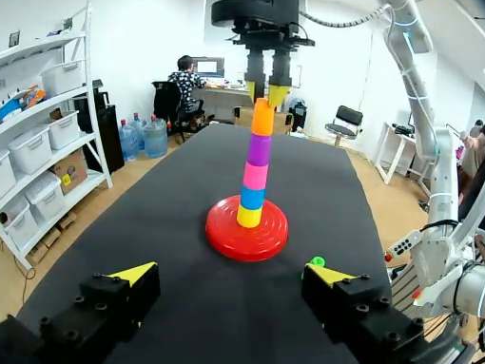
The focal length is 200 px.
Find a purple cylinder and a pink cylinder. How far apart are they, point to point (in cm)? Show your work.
Purple cylinder: pixel (260, 148), depth ≈ 30.6 cm
Pink cylinder: pixel (255, 175), depth ≈ 32.9 cm
Difference in the image plane ≈ 4.0 cm
Depth difference = 32.9 - 30.6 = 2.3 cm
Straight-line distance = √(difference in the image plane² + depth difference²) = √(4.0² + 2.3²) = 4.6 cm
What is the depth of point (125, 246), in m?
0.350
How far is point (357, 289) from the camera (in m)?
0.068
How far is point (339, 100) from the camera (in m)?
2.338
